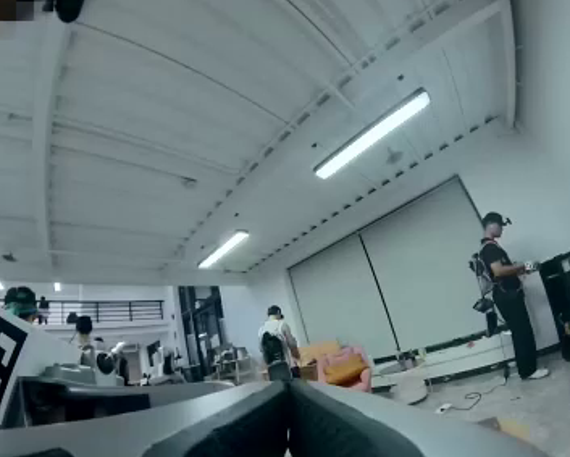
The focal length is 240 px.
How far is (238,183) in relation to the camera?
2.915 m

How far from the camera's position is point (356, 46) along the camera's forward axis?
1692mm

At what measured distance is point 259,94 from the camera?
1.951 metres

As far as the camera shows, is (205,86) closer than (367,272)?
Yes

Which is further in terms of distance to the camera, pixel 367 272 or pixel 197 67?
pixel 367 272

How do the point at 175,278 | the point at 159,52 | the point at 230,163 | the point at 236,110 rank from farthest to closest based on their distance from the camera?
the point at 175,278 > the point at 230,163 > the point at 236,110 > the point at 159,52

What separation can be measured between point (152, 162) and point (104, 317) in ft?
19.674

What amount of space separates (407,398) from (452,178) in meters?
3.084

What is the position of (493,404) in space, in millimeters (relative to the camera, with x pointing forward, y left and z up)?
(1446, -1921, -1542)

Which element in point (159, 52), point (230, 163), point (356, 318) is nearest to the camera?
point (159, 52)

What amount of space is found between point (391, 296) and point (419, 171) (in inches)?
77.51

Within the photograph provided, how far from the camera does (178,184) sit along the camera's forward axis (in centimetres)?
262.7

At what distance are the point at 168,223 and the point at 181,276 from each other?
1694mm

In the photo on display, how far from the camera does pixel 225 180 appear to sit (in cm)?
280.0

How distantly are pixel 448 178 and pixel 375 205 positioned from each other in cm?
118.2

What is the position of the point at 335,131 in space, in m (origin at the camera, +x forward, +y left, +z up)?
(2.486, -0.514, 1.019)

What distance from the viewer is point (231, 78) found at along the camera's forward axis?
5.777 ft

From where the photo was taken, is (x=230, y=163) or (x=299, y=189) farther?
(x=299, y=189)

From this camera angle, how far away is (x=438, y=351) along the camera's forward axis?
2.855m

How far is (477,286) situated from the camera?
107.31 inches

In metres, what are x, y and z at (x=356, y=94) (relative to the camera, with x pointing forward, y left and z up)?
(1.902, -0.576, 1.125)

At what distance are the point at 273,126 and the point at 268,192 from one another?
1.011 metres

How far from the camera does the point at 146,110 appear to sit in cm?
175.7
